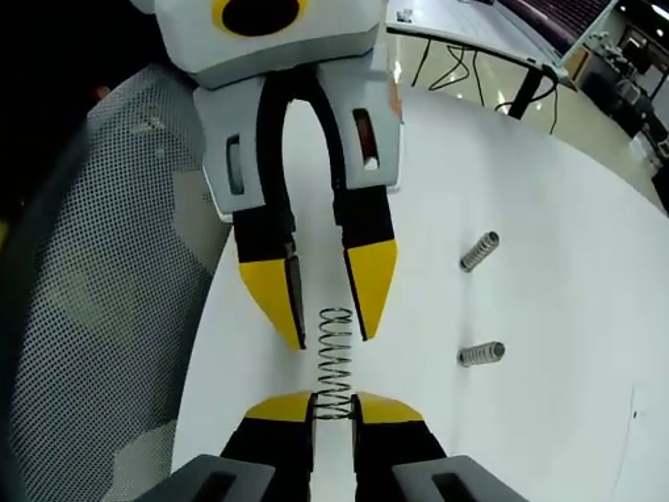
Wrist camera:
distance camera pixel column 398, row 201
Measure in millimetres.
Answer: It's roughly 287 mm from the lens.
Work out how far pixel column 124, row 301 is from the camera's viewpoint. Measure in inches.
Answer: 7.2 in from the camera.
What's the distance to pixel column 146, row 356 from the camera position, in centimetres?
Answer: Maybe 19.6 cm.
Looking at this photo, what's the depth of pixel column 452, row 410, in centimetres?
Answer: About 19.3 cm from the camera.
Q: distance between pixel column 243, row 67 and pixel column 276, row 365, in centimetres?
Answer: About 20.8 cm apart.
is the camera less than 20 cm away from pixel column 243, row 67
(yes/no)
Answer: Yes
